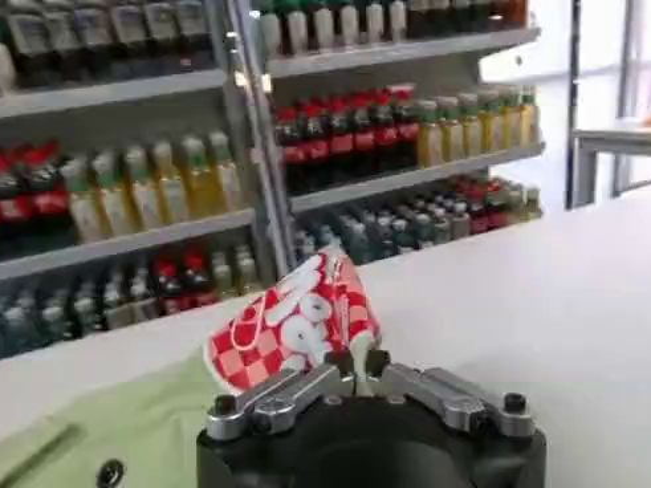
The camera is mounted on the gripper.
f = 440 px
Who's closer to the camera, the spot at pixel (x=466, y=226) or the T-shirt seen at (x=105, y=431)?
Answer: The T-shirt seen at (x=105, y=431)
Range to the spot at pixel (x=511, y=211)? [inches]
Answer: ~58.4 inches
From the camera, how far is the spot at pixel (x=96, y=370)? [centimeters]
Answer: ~40.2 centimeters
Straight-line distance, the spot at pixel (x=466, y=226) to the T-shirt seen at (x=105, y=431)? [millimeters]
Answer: ~1278 millimeters
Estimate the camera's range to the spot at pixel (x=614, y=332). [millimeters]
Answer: ~347 millimeters
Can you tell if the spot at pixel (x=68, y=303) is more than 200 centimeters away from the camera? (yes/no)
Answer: No
